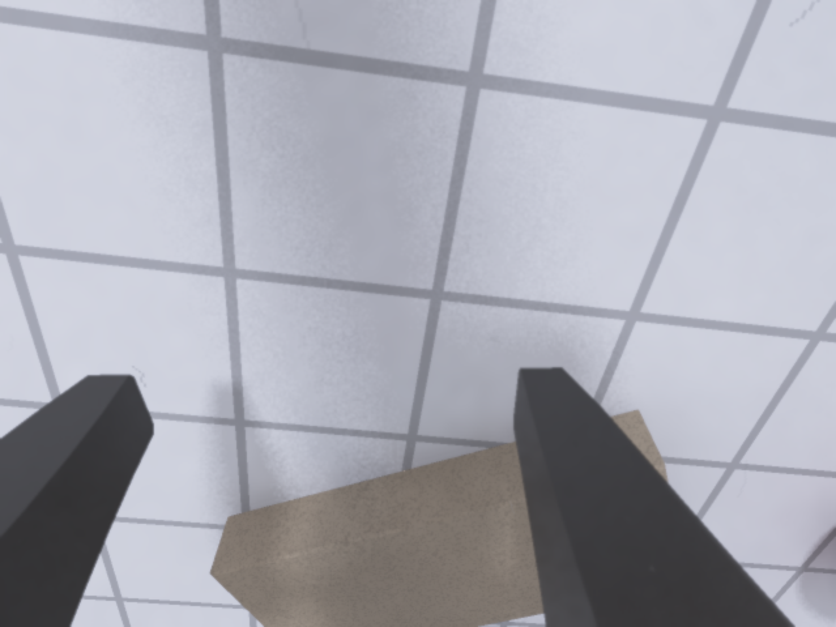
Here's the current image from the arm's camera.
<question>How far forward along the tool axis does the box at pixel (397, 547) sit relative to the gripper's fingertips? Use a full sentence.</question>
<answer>The remaining forward travel before the fingers are even with the box is 1.5 cm.</answer>
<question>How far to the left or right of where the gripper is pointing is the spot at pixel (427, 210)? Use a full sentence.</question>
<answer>Seen from the wrist camera, the spot at pixel (427, 210) is offset from the fingertips by 2.0 cm to the right.</answer>
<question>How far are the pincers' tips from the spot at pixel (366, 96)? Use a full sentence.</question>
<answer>The Euclidean distance from the gripper fingertips to the spot at pixel (366, 96) is 6.1 cm.</answer>
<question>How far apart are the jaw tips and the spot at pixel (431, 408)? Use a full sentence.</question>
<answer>The spot at pixel (431, 408) lies roughly 5.8 cm from the fingertips.</answer>
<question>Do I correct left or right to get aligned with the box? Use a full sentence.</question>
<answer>The lateral correction needed for the box is to the right.</answer>
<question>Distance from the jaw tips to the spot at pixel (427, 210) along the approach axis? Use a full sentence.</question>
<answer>Along where the gripper points, the separation between its tips and the spot at pixel (427, 210) is 3.8 cm.</answer>
